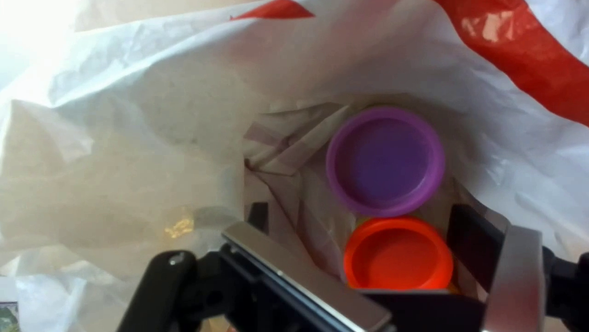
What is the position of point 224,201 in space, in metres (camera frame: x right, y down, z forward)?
(-0.036, 0.017, 0.170)

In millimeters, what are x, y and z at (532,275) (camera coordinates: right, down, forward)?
(64, 29, 91)

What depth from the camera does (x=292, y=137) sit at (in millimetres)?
194

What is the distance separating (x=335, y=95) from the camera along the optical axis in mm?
167

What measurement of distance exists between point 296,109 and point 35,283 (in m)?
0.16

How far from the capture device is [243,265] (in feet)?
0.34

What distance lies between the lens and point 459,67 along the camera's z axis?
0.14m

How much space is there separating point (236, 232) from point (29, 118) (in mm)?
76

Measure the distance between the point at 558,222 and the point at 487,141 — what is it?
4.3 cm

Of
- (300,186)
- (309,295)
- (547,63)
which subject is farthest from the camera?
(300,186)

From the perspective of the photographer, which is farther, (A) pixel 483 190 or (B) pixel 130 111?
(A) pixel 483 190

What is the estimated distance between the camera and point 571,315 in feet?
0.38

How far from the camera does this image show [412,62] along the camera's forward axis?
14.5cm

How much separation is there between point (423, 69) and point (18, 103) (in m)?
0.15

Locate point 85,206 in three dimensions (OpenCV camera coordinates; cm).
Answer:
(-8.1, 1.5, 13.0)

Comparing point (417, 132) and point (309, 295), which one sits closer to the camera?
point (309, 295)

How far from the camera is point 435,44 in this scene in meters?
0.14

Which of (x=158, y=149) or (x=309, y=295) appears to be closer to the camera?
(x=309, y=295)

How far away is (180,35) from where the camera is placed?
11.4cm

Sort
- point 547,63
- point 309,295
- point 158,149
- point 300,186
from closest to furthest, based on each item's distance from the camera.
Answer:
point 309,295
point 547,63
point 158,149
point 300,186

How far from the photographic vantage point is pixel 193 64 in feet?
0.37

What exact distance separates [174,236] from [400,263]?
112 millimetres

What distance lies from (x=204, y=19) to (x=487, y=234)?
13.2 cm
